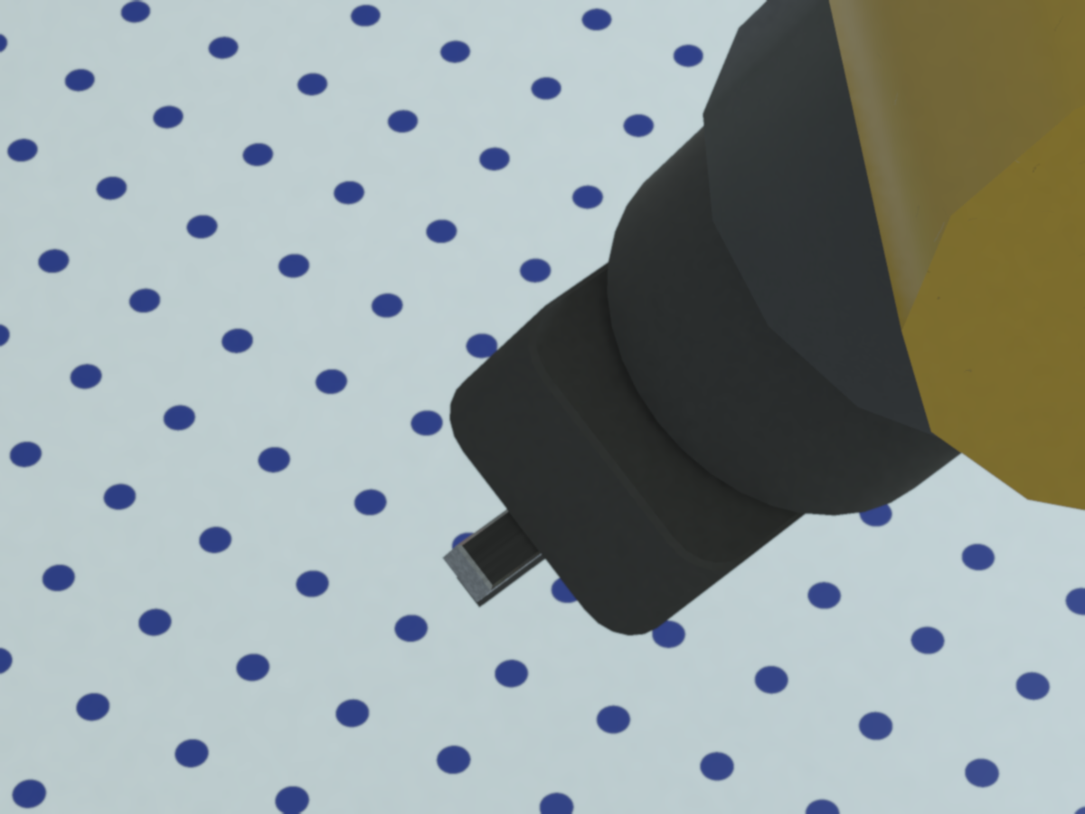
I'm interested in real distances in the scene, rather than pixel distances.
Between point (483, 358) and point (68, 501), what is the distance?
22.8cm

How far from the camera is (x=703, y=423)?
2.157ft

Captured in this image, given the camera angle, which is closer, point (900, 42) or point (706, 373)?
point (900, 42)

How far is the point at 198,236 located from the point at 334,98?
11.9 cm

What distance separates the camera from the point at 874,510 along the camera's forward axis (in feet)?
7.330

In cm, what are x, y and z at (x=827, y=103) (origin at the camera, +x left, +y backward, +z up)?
(-3.9, -60.2, 4.1)

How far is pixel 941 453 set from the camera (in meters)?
0.656

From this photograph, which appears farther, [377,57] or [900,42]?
[377,57]

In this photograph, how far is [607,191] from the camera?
236.6cm

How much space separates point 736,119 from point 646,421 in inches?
2.37

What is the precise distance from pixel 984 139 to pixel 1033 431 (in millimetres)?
53

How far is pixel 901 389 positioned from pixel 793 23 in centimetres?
5.3

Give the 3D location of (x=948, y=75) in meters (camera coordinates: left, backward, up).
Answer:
(-0.050, -0.548, 0.041)

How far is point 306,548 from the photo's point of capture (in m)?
2.229

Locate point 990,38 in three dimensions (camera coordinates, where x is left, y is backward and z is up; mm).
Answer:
(-55, -544, 45)

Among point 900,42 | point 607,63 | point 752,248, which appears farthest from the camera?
point 607,63

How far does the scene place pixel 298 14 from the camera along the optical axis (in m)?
2.449

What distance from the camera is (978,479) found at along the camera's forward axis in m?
2.244

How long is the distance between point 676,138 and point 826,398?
1.753 metres

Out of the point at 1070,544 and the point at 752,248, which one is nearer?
the point at 752,248

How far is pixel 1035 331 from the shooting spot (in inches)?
22.03

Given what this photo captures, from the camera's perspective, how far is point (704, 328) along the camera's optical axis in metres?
0.647

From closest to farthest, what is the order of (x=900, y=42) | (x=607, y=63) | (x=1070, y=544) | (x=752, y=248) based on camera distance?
(x=900, y=42)
(x=752, y=248)
(x=1070, y=544)
(x=607, y=63)
